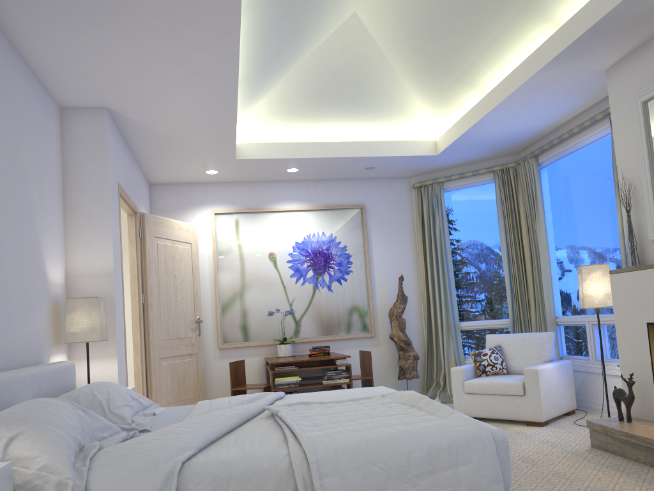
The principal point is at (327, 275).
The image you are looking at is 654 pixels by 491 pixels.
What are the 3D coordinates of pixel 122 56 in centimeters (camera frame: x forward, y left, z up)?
(320, 115, 124)

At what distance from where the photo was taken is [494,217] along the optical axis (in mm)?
5992

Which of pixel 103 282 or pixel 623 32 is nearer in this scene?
pixel 623 32

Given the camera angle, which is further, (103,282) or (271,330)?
(271,330)

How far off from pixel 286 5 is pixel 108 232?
1.91m

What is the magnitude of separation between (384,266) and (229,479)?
15.3 ft

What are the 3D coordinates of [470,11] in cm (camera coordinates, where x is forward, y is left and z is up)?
(395, -100, 184)

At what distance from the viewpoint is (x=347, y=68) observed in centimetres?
497

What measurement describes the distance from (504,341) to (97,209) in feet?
11.6

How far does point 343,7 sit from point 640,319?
3072 millimetres

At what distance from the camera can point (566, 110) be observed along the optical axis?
4623mm

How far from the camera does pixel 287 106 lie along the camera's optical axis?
520cm

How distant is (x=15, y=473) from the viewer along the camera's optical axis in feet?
5.40

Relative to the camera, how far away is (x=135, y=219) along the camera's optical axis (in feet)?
16.4

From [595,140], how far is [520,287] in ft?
5.33

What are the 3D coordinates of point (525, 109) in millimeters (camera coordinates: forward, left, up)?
(4510, -1581, 1330)

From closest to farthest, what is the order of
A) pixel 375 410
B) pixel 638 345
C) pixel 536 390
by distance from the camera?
pixel 375 410, pixel 638 345, pixel 536 390

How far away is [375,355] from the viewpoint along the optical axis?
619 cm

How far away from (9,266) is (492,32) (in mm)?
3460

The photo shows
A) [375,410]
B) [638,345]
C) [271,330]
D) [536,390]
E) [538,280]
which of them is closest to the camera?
[375,410]

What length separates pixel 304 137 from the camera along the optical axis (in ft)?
18.1

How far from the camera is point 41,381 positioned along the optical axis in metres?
2.62

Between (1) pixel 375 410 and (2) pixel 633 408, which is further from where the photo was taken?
(2) pixel 633 408
